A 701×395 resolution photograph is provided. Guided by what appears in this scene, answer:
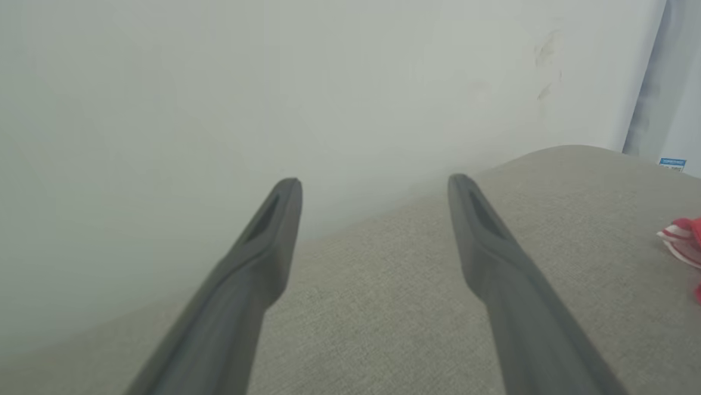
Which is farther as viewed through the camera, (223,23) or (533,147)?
(533,147)

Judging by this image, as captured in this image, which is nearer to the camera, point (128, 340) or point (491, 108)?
point (128, 340)

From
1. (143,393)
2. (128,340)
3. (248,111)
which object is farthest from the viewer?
(248,111)

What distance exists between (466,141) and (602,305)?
1.395ft

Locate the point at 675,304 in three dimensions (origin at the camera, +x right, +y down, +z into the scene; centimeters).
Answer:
(23.8, 8.1, 25.1)

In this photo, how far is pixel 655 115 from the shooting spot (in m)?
0.914

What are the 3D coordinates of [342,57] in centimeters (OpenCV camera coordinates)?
(-1.1, -17.8, 46.0)

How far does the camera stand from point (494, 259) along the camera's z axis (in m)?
0.075

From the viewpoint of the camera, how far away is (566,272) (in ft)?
0.952

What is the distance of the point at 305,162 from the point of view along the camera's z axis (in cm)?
50.1

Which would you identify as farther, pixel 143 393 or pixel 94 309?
pixel 94 309

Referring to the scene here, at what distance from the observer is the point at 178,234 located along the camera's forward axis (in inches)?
18.18

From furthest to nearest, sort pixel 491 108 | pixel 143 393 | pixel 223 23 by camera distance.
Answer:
pixel 491 108 > pixel 223 23 > pixel 143 393

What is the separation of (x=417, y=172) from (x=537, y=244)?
0.304m

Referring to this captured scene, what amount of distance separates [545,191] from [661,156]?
2.646 ft

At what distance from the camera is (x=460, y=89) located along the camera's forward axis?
584 millimetres

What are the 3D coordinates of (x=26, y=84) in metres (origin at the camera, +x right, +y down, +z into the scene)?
(-0.281, -0.098, 0.335)

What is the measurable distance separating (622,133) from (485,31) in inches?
27.21

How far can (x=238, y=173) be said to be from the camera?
0.464m

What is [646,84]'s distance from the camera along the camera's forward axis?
91.8 cm

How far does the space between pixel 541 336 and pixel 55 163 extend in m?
0.443

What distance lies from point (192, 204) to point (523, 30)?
0.588 meters

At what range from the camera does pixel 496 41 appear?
0.580m
